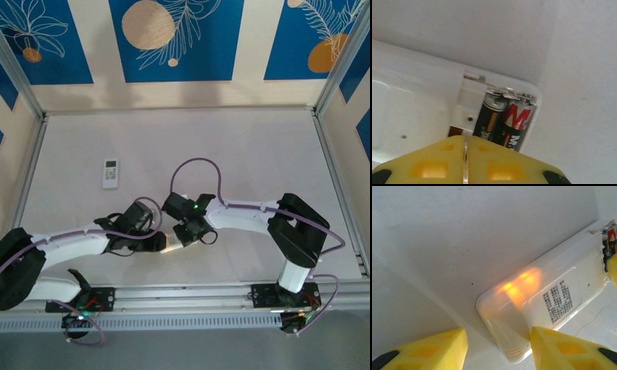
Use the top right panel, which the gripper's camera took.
Determine whether the gripper is lined up with the remote control seen at 396,94 to a tolerance of 0.05m. Return a boolean.
Answer:
True
